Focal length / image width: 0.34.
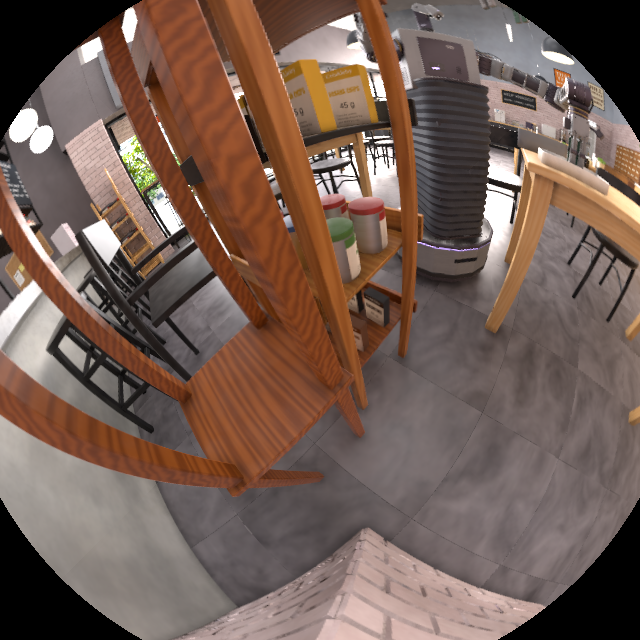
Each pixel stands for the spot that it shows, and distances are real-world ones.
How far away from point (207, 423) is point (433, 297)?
42.10 inches

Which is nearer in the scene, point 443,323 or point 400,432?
point 400,432

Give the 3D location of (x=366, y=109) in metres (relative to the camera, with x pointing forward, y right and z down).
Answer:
(0.233, 0.075, -0.338)

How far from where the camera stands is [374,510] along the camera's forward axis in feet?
1.712

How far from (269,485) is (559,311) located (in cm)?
152.3

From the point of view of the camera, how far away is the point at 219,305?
1406 mm

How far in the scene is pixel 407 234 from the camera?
443 mm

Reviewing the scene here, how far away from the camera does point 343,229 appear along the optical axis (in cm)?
35.6

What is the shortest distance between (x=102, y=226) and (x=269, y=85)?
802mm

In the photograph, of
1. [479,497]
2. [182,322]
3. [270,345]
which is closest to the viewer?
[270,345]

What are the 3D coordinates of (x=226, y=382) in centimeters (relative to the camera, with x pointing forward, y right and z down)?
(36.7, -17.1, 11.4)

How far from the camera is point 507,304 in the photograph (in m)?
0.651

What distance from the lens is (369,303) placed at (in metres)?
0.649

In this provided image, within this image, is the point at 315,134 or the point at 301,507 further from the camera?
the point at 301,507

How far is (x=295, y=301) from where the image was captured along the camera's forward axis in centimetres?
18.1

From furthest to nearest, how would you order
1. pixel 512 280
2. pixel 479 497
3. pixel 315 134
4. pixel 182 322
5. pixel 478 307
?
pixel 182 322, pixel 478 307, pixel 512 280, pixel 479 497, pixel 315 134

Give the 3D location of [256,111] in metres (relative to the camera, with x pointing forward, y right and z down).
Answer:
(0.135, -0.060, -0.196)

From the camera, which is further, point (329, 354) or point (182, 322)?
point (182, 322)

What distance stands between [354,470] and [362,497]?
0.347 feet

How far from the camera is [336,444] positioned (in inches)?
27.93

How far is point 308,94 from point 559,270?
1.798 m

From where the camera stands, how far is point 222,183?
0.319ft

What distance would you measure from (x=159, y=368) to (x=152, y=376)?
0.025m
